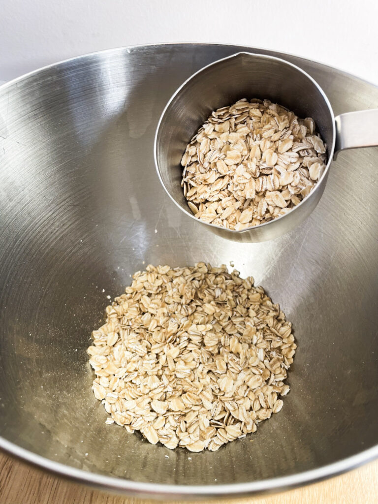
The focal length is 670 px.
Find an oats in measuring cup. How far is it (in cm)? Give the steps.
Pixel: (251, 164)
Edge pixels: (185, 196), (318, 133)
Apparent size = sqrt((318 - 185)^2 + (196 - 133)^2) = 147 px
True size ≈ 7.8 cm
Depth = focal length * true size / apparent size = 670 * 7.8 / 147 = 35.6 cm
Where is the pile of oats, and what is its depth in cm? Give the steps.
Pixel: (192, 356)
Edge pixels: (92, 365), (295, 347)
Apparent size = sqrt((295 - 92)^2 + (365 - 347)^2) = 204 px
True size ≈ 11.9 cm
Depth = focal length * true size / apparent size = 670 * 11.9 / 204 = 39.1 cm
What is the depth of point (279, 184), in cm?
34.4
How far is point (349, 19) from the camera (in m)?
0.401
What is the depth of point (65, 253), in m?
0.395
